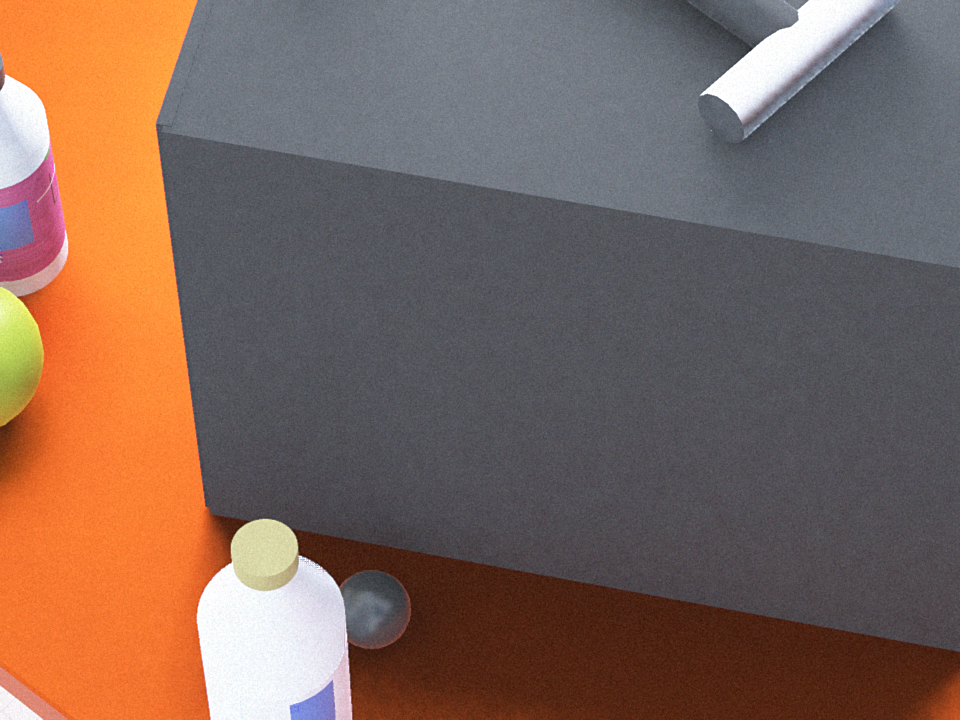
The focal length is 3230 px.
sensor-to-ball located at column 374, row 609 distance - 1.62 metres
depth at the bottle located at column 274, row 633 - 1.47 metres
depth reading for the spot at pixel column 220, row 82 - 1.44 metres
distance between the ball located at column 374, row 609 and the bottle located at column 274, row 633 - 0.16 metres
true distance the spot at pixel column 572, row 274 to the spot at pixel column 220, row 82 - 0.18 metres
the spot at pixel column 141, row 333 vs the spot at pixel column 572, row 274 closest - the spot at pixel column 572, row 274
